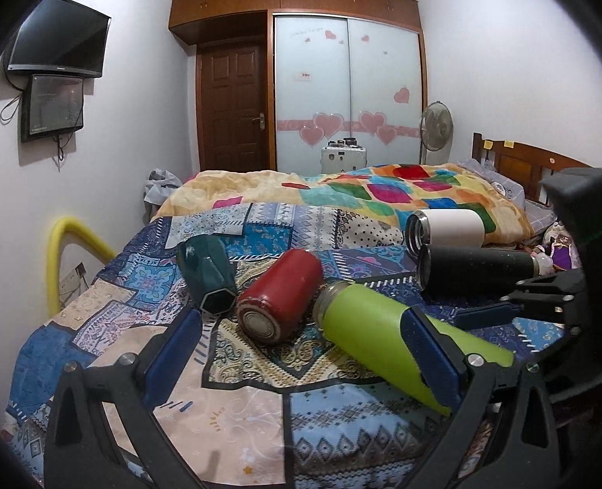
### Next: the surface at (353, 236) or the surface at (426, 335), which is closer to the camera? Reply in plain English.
It's the surface at (426, 335).

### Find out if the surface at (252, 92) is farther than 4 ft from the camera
Yep

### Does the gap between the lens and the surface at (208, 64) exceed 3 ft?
Yep

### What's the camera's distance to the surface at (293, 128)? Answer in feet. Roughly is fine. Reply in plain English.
The surface at (293, 128) sits about 7 ft away.

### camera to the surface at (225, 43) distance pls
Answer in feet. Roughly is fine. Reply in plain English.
Approximately 6 ft.

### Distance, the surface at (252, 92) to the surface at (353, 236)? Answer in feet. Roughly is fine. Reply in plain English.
Approximately 8 ft.

